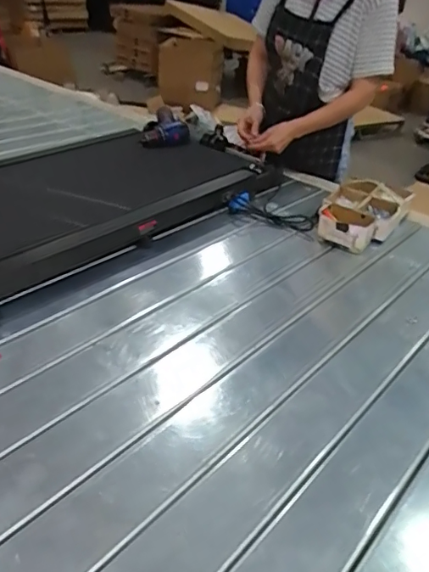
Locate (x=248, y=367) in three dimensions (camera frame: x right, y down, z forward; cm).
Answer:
(5.7, 13.5, 80.3)

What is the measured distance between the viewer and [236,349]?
2.755ft

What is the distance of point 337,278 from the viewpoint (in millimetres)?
1076

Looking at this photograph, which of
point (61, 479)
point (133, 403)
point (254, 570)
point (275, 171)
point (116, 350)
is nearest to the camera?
point (254, 570)

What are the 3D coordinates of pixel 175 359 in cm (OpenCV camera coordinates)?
(-6.5, 12.1, 80.8)

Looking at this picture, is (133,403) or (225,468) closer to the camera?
(225,468)

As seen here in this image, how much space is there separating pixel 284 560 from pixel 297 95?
125.8cm

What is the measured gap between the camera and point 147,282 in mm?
1005

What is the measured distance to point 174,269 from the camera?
1.06 metres

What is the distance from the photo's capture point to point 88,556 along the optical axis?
20.76 inches

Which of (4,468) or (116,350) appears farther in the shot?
(116,350)

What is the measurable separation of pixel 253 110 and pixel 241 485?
125.3 cm

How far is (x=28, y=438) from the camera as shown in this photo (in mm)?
656

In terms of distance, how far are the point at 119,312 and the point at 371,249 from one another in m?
0.65

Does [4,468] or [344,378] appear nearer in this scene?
[4,468]

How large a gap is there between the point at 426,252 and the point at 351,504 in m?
0.79

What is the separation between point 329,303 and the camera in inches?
38.84

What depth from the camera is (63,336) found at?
33.06 inches

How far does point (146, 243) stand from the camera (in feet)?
3.59

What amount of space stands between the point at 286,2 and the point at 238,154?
1.534 ft

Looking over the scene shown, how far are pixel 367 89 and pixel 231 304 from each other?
0.84m

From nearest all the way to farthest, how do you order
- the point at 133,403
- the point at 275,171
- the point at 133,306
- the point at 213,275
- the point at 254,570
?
the point at 254,570, the point at 133,403, the point at 133,306, the point at 213,275, the point at 275,171

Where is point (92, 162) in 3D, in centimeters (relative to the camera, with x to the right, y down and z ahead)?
(-34.5, -35.0, 140.7)
